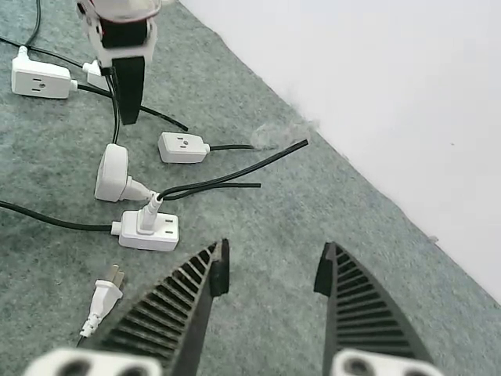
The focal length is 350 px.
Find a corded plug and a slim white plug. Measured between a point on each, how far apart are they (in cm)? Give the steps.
Corded plug: pixel (178, 148), depth ≈ 38.2 cm
Slim white plug: pixel (106, 293), depth ≈ 25.9 cm
Gap in the image plane ≈ 12.2 cm
Depth gap = 38.2 − 25.9 = 12.3 cm
Total distance = √(gap in the image plane² + depth gap²) = √(12.2² + 12.3²) = 17.3 cm
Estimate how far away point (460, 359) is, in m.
0.432
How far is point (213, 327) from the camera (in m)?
0.303
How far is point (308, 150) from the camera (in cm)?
54.6
